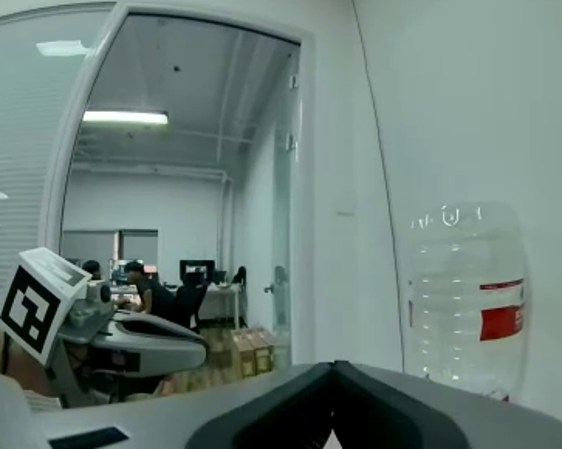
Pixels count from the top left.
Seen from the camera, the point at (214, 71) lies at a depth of 291.4 cm.
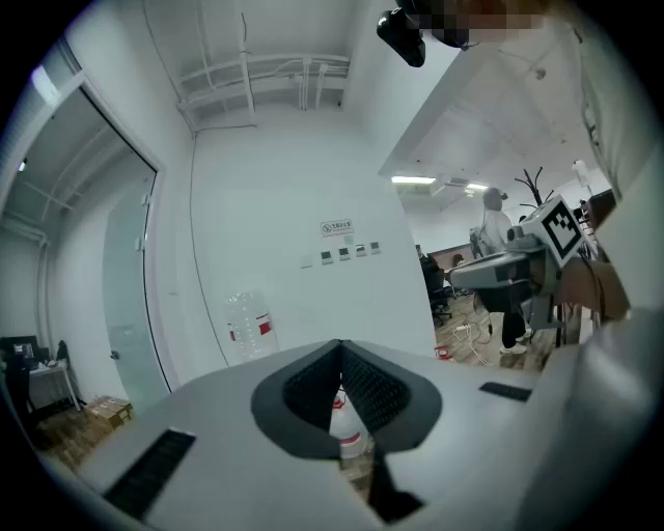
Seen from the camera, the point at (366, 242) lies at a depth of 122.2 cm.
